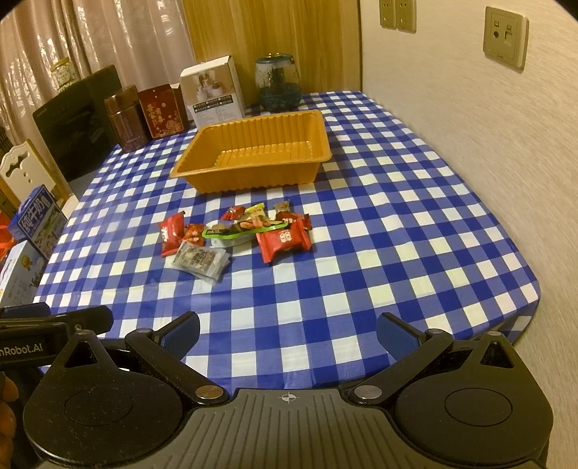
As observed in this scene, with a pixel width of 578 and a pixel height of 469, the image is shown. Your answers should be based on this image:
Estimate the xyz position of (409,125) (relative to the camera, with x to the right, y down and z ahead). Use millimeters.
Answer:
(296, -305, 567)

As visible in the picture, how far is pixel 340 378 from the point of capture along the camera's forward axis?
9.60 inches

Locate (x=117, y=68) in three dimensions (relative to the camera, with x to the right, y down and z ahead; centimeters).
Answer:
(-105.8, -112.0, 113.1)

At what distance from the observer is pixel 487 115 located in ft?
1.002

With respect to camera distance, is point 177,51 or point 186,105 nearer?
point 186,105

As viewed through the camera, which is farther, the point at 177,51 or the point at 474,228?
the point at 177,51

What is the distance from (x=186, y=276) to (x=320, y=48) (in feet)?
2.464

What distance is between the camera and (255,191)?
1.512ft

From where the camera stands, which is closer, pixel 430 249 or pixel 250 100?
pixel 430 249

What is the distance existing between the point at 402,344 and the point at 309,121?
20.74 inches

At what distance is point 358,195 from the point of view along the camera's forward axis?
422mm

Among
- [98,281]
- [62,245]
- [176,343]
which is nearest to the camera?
[176,343]

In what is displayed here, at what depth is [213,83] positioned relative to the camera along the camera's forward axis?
0.577 meters

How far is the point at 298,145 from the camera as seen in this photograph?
0.549 m

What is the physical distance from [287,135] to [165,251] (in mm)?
352

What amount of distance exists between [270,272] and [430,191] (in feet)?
0.995

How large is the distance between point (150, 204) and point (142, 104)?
0.367 metres

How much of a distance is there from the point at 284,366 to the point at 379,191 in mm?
312

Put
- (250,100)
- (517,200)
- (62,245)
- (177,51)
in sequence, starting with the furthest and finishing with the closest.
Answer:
(177,51), (250,100), (62,245), (517,200)

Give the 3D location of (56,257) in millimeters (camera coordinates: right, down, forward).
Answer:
(-498, 17, 419)

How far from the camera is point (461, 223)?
1.165 feet

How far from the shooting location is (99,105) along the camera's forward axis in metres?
0.698

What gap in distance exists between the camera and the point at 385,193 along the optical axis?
41.8cm
